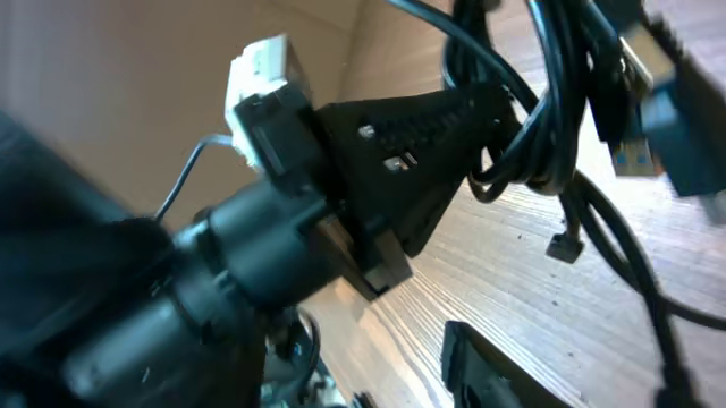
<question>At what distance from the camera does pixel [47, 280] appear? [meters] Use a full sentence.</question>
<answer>Relative to the camera, pixel [47, 280] sits at a depth of 0.115 m.</answer>
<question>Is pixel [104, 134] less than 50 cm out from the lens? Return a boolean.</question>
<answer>False</answer>
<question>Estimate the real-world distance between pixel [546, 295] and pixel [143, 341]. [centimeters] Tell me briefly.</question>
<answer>distance from pixel [546, 295] to pixel [143, 341] is roughly 31.8 cm</answer>
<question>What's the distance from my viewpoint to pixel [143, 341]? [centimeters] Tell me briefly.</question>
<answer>The camera sees pixel [143, 341] at a depth of 13.7 cm.</answer>
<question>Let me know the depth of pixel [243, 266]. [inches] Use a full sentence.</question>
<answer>In this image, the depth of pixel [243, 266] is roughly 5.5 in.</answer>
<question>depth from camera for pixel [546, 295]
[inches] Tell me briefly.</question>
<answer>The camera sees pixel [546, 295] at a depth of 13.0 in.</answer>
